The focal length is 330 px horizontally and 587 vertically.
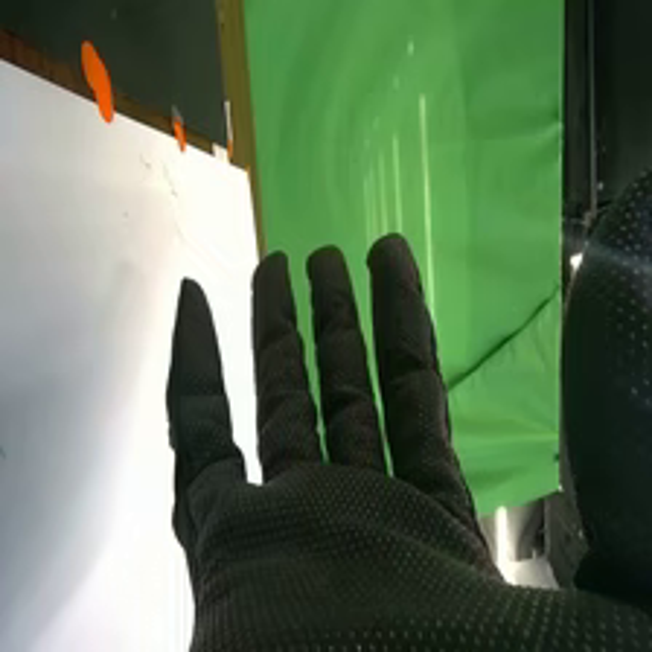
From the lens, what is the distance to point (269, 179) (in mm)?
1302

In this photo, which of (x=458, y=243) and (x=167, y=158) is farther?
(x=458, y=243)

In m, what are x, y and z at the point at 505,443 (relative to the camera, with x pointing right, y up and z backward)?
(0.762, -0.293, -1.414)

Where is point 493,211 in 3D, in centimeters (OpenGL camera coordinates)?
(65.2, 25.1, -129.7)

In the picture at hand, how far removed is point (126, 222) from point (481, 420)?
1.46 metres

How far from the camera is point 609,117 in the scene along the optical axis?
6.660ft

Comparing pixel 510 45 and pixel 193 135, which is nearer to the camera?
pixel 193 135

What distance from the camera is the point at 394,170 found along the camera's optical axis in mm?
1279

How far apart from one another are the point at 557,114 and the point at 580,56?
1.23m

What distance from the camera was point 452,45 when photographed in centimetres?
123.2

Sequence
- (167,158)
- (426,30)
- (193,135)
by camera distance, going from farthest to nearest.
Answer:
(426,30) > (193,135) > (167,158)

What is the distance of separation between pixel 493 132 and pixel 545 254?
356 millimetres

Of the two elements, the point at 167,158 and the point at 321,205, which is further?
the point at 321,205

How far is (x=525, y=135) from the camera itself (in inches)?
49.80

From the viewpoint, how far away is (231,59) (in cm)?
40.6

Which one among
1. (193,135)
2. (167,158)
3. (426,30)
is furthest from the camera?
(426,30)

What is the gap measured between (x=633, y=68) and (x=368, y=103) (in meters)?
1.70

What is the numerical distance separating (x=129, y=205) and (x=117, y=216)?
1.1 cm

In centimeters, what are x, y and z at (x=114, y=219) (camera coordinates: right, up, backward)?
(-11.7, 3.2, -17.8)

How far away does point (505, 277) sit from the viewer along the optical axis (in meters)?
1.33

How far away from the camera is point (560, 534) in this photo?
2.88 metres

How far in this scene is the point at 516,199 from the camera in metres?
1.29

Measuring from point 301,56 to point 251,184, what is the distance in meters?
0.91
